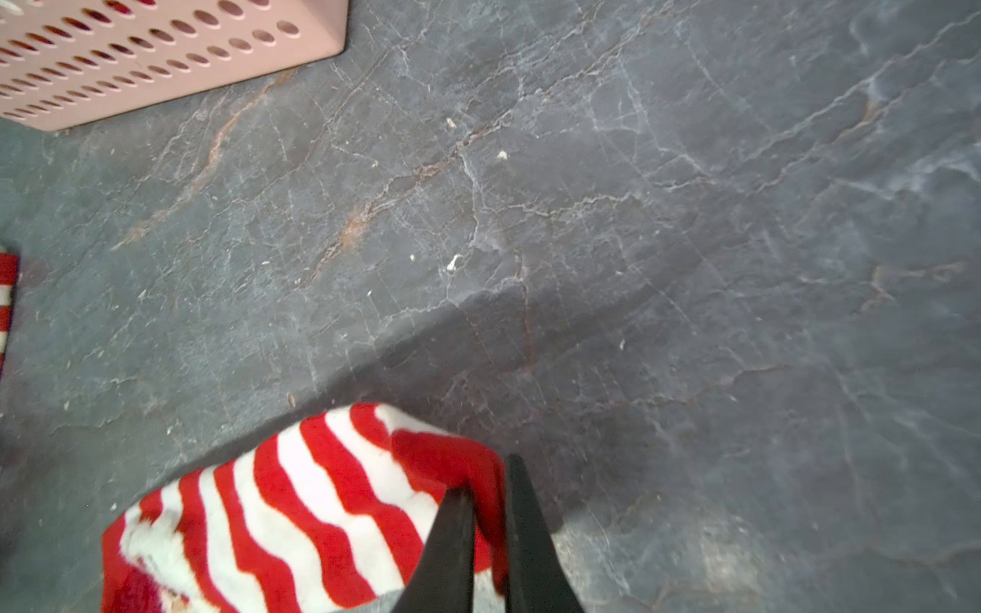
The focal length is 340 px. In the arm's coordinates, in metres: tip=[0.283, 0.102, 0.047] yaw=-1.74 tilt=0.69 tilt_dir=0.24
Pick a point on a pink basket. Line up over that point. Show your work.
Pink basket: pixel (93, 58)
Spot straight below the gripper: (484, 493)
Error right in the image ≈ -0.216 m
Error up in the image ≈ 0.177 m
Image right, in the arm's axes = (cos(yaw), sin(yaw)) = (cos(-1.74), sin(-1.74)) = (-0.168, -0.986)
Image up, in the arm's axes = (-sin(yaw), cos(yaw)) = (0.986, -0.168)
Move = error right × image right + error up × image up = -0.216 × (-0.168, -0.986) + 0.177 × (0.986, -0.168) = (0.211, 0.183) m
Target = tip + move = (0.283, 0.102) + (0.211, 0.183) = (0.494, 0.285) m
Length of the move = √(0.211² + 0.183²) = 0.279 m
Lined up to begin with (within 0.02 m)? 0.279 ≥ 0.02, so no
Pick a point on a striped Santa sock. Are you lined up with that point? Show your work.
Striped Santa sock: pixel (294, 528)
Spot straight below the gripper: (484, 493)
Error right in the image ≈ -0.097 m
Error up in the image ≈ -0.036 m
Image right, in the arm's axes = (cos(yaw), sin(yaw)) = (cos(-1.74), sin(-1.74)) = (-0.168, -0.986)
Image up, in the arm's axes = (-sin(yaw), cos(yaw)) = (0.986, -0.168)
Move = error right × image right + error up × image up = -0.097 × (-0.168, -0.986) + (-0.036) × (0.986, -0.168) = (-0.019, 0.102) m
Target = tip + move = (0.283, 0.102) + (-0.019, 0.102) = (0.264, 0.204) m
Length of the move = √((-0.019)² + 0.102²) = 0.104 m
Lined up (within 0.02 m)? 0.104 ≥ 0.02, so no
